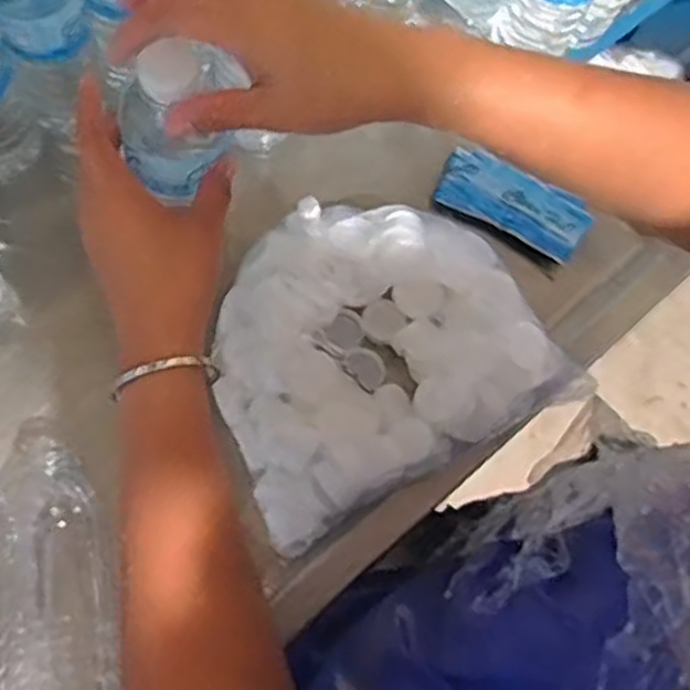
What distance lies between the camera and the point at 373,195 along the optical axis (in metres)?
0.622

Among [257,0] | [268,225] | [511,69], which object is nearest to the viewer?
[257,0]

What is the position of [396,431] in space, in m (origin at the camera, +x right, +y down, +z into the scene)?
(0.031, 0.052, 0.520)

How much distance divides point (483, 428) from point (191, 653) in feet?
0.807

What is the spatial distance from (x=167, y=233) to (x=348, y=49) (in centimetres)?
13.7

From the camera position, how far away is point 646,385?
60.54 inches

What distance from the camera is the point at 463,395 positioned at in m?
0.523

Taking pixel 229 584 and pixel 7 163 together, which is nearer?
pixel 229 584

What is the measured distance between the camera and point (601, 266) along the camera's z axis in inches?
23.34

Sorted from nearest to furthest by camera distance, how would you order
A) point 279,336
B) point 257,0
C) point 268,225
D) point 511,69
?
point 257,0 < point 511,69 < point 279,336 < point 268,225

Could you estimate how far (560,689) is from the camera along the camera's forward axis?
285 millimetres

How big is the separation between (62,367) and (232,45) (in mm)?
291

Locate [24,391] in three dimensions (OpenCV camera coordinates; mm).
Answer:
(-218, 31, 533)

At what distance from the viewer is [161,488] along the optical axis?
0.387 m

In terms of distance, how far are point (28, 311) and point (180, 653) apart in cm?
29.4

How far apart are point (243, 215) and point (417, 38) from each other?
26.0cm

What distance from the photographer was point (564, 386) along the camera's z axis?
0.554 metres

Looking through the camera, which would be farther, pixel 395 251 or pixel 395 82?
pixel 395 251

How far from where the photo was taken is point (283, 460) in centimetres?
50.7

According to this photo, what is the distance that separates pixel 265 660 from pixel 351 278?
0.853 feet

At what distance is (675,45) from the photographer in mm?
1504

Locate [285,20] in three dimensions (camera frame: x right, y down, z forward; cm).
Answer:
(-2.6, -14.4, 34.2)

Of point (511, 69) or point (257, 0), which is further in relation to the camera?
point (511, 69)
